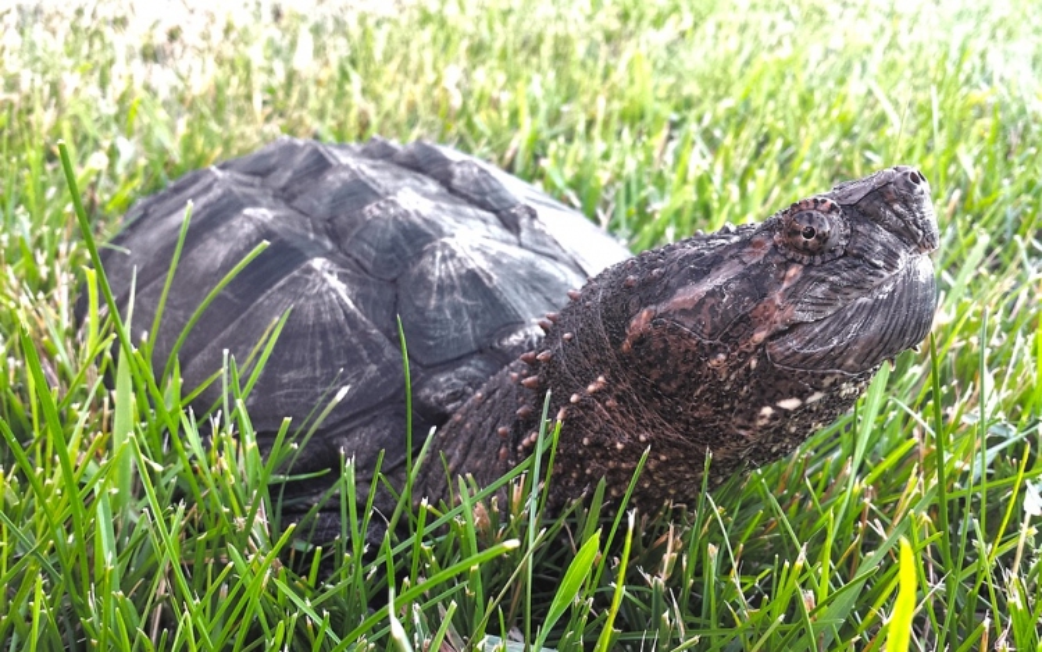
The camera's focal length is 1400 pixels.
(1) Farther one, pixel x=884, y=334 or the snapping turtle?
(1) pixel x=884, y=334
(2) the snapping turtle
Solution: 2
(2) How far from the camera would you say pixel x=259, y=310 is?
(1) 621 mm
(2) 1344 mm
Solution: 1
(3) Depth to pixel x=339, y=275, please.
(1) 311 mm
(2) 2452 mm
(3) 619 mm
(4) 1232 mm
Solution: 3
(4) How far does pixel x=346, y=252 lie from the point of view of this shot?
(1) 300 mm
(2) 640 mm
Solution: 2
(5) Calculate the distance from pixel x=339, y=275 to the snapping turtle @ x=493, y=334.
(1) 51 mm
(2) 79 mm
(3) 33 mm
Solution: 2
